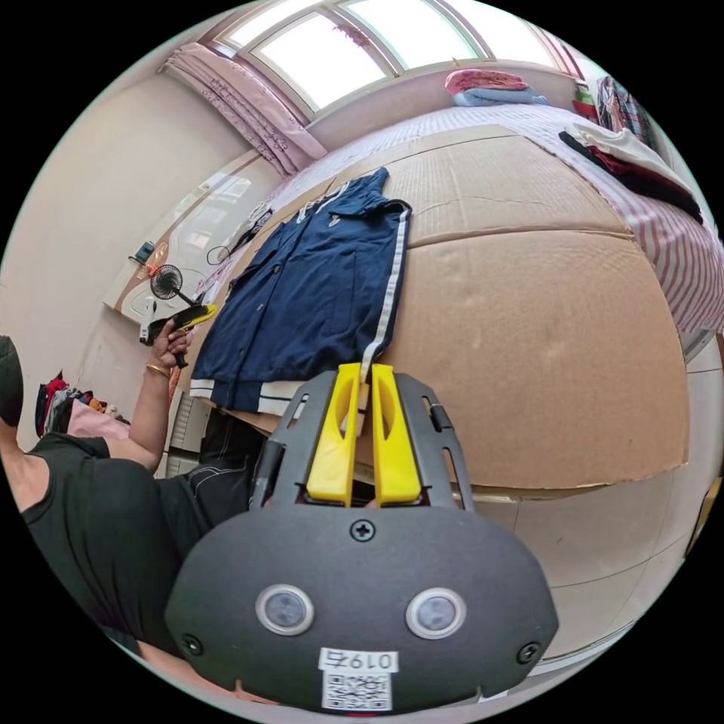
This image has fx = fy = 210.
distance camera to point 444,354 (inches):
9.8
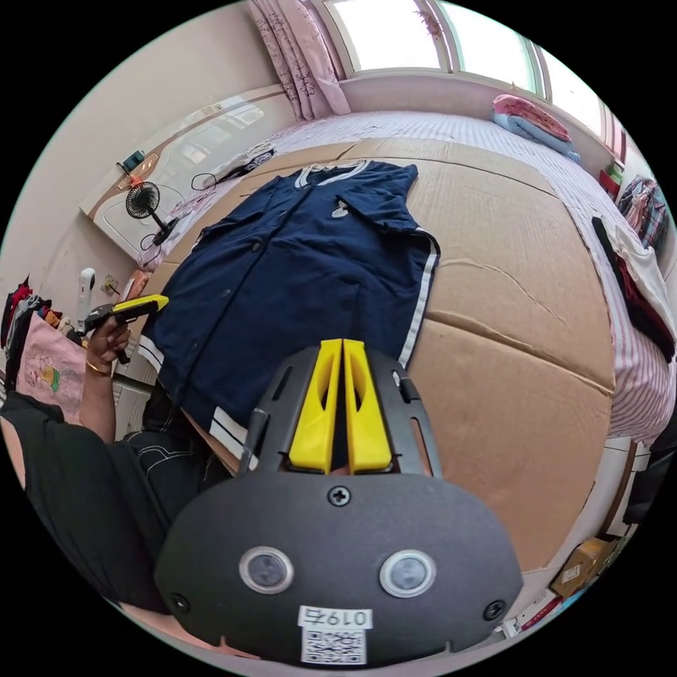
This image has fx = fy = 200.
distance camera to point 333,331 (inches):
11.9
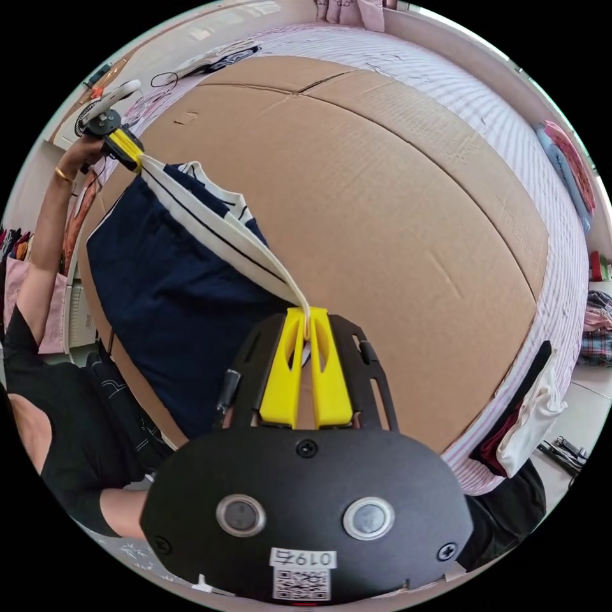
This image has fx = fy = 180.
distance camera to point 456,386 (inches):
9.4
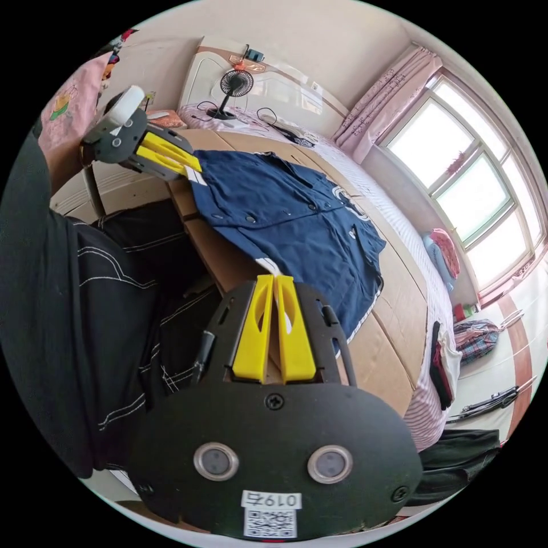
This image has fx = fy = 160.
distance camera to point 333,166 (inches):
53.0
